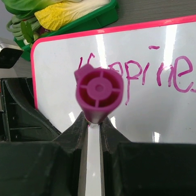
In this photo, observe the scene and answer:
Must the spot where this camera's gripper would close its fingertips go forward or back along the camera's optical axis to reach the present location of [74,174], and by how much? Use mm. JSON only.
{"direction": "back", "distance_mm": 90}

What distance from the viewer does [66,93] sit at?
0.225m

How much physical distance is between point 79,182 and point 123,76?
131mm

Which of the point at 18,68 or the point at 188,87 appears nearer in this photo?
the point at 188,87

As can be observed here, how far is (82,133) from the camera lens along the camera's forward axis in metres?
0.095

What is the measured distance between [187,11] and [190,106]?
30.9cm

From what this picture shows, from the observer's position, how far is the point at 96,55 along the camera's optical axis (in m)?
0.192

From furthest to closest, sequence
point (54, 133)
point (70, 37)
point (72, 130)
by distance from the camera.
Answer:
1. point (54, 133)
2. point (70, 37)
3. point (72, 130)

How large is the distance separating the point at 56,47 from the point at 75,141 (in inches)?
6.82

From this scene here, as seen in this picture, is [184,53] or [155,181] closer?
[155,181]

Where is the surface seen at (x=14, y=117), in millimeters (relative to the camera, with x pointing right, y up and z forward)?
(-130, -31, 248)

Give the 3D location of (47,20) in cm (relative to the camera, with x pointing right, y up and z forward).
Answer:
(-13.1, 20.3, 41.6)

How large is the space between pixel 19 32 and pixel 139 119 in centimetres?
48.4

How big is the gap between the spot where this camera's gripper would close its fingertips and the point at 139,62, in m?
0.075

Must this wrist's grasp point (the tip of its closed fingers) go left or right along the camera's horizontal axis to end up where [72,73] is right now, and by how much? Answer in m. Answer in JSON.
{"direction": "left", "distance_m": 0.030}

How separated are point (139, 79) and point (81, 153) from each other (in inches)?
4.68

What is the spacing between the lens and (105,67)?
0.188 meters

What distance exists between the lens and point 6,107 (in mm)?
238

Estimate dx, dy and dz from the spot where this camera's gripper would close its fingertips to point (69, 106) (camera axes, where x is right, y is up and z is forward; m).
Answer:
(-0.036, 0.005, 0.077)

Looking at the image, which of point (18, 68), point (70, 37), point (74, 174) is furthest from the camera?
point (18, 68)

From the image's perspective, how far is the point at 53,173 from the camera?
39 mm

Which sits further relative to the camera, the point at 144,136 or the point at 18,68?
the point at 18,68

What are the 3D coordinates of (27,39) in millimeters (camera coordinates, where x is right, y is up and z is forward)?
(-196, 163, 438)

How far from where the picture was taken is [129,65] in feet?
0.569

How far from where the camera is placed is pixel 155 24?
15.4 centimetres

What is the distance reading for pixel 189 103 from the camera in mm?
150

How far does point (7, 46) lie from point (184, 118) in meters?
0.251
